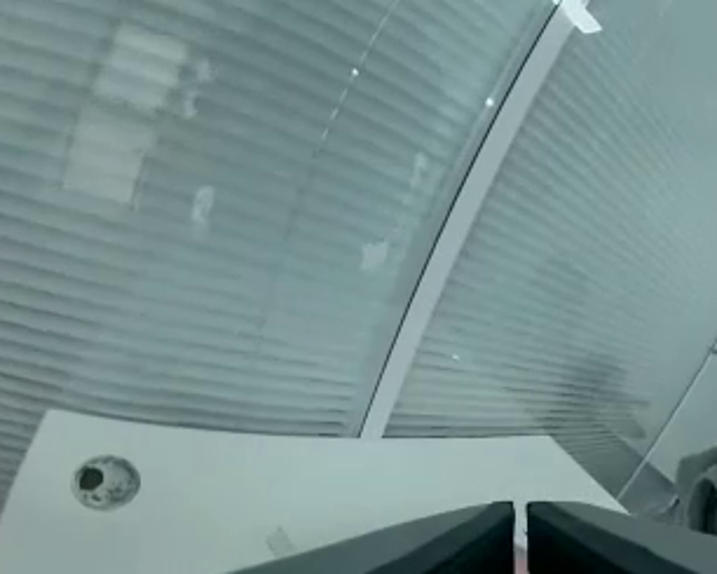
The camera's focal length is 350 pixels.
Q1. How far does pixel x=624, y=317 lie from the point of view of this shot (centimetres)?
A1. 57.0 centimetres, roughly.

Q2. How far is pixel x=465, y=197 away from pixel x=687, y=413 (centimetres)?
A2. The distance is about 125.5 centimetres.

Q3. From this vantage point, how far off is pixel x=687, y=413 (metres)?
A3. Approximately 0.839 metres.

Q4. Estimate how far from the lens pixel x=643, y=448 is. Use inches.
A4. 32.6 inches.

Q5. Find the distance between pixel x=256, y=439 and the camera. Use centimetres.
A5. About 42.6 centimetres.

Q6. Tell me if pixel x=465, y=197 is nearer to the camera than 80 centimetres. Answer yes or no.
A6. yes

